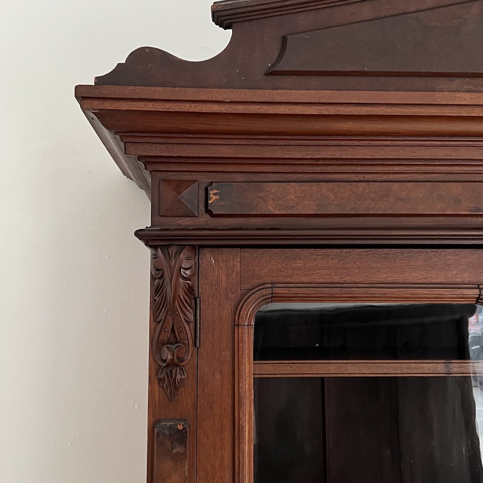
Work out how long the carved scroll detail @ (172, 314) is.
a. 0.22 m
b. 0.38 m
a
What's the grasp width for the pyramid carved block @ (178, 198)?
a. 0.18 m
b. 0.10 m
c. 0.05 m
c
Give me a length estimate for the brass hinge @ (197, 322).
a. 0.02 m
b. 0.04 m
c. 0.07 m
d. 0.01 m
c
